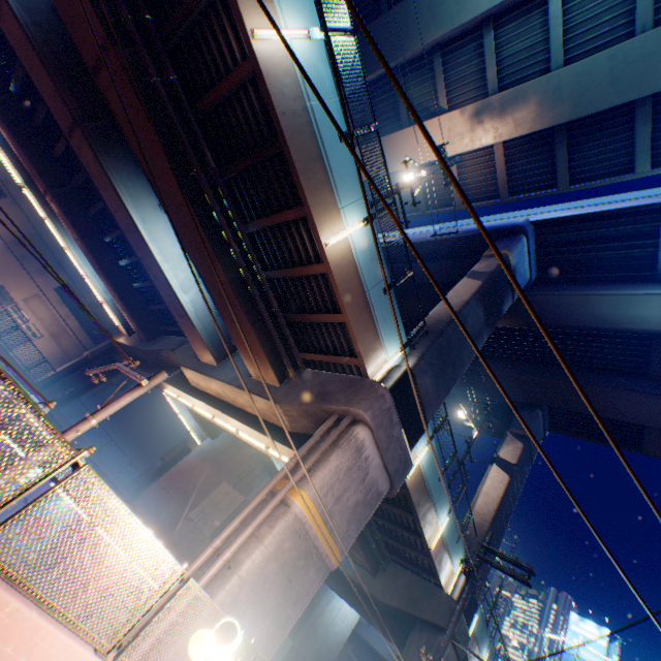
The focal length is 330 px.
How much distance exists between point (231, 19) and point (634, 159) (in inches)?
710

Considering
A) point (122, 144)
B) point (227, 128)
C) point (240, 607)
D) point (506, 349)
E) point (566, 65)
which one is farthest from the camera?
point (506, 349)

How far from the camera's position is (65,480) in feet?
12.6

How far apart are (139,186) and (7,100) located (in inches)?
527

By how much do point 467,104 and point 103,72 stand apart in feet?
57.6

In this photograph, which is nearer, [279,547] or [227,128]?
[279,547]

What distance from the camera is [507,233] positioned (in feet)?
67.3

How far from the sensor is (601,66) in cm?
1352

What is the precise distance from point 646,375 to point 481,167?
16.7 metres

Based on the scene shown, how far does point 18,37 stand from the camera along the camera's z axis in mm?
11930

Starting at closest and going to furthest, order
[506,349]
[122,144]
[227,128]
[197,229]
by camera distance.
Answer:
[197,229] → [227,128] → [122,144] → [506,349]

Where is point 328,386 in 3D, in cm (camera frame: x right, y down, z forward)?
(-6, 203, 1190)

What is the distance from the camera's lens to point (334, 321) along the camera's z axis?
36.6 ft

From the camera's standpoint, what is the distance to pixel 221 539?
8266 millimetres

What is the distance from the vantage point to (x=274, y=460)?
65.7ft

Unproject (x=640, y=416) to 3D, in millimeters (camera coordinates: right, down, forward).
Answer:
(19603, 5447, 20875)

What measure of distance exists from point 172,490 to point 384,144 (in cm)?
2897

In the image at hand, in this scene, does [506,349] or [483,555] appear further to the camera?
[506,349]

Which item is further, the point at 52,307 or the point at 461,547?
the point at 52,307

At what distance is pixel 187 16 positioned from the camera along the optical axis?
8250mm

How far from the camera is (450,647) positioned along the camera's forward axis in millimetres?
16578

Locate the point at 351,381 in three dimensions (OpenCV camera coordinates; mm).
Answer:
(750, 1810, 11703)

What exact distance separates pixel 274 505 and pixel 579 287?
21304mm
